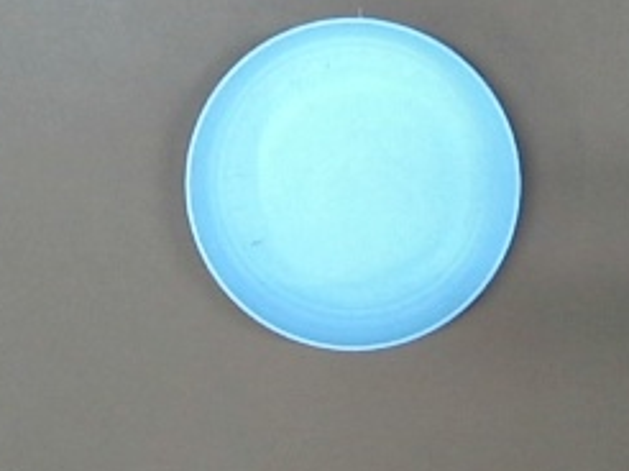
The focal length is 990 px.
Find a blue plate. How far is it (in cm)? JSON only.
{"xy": [351, 183], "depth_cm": 60.8}
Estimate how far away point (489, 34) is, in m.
0.60
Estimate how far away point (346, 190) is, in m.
0.61
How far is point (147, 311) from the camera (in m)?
0.62
